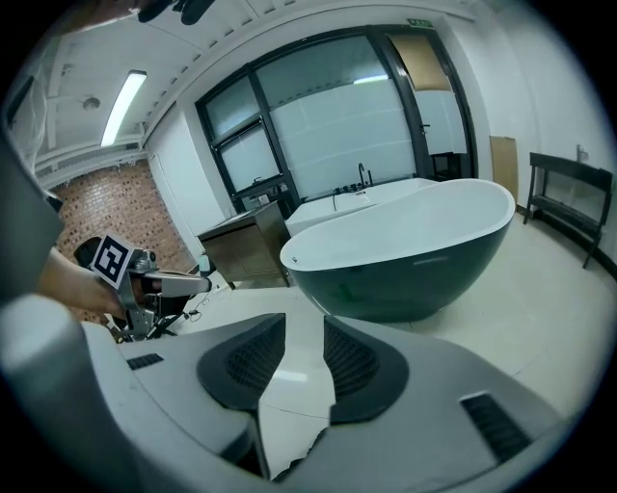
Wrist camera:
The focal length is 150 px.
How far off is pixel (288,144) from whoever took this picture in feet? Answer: 4.9 feet.
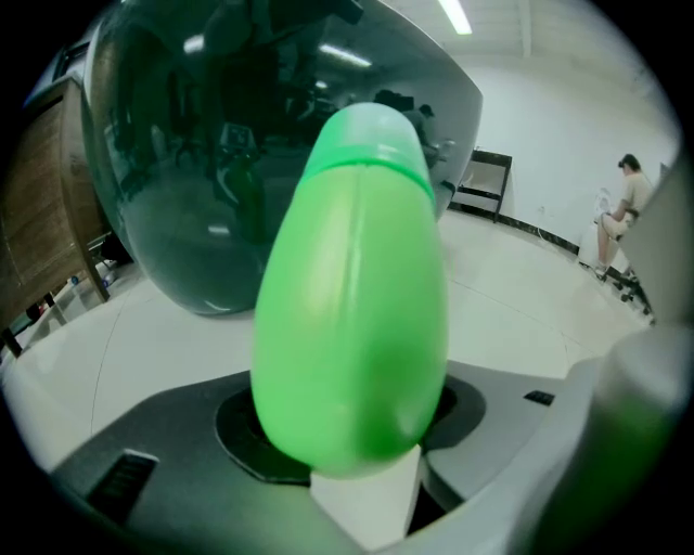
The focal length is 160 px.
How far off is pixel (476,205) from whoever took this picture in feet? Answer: 6.3 feet.
